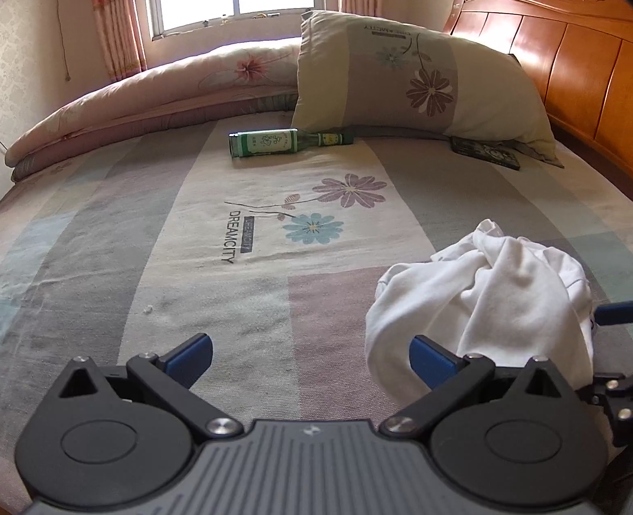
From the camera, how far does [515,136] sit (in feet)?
1.86

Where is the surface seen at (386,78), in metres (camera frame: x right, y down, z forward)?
(0.144, -0.366, 0.530)

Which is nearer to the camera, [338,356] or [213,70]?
[338,356]

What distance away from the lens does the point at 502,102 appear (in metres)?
0.53

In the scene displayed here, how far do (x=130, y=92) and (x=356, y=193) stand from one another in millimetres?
742

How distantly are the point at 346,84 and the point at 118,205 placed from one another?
1.619 ft

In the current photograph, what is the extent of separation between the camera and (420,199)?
42.4 cm

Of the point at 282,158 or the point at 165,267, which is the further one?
the point at 282,158

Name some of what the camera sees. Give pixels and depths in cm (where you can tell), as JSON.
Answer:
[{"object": "green glass bottle", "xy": [274, 143]}, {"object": "wooden headboard", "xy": [579, 64]}, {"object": "dark flat case", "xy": [486, 153], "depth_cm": 54.6}, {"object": "rolled quilt", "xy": [152, 96], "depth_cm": 67.7}, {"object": "T-shirt", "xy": [486, 304], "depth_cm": 14.1}, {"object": "flowered pillow", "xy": [417, 80], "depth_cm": 52.9}]

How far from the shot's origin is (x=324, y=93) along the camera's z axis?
55.7 cm

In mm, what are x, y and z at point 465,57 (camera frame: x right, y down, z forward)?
(343, -462, 525)

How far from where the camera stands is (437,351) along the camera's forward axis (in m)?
0.11

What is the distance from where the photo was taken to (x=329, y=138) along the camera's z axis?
0.57 meters

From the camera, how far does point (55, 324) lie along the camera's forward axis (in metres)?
0.26

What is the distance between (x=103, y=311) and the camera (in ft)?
0.91

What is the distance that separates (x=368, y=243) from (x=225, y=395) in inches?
9.04

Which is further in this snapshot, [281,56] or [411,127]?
[281,56]

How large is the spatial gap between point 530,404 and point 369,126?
63.2 centimetres
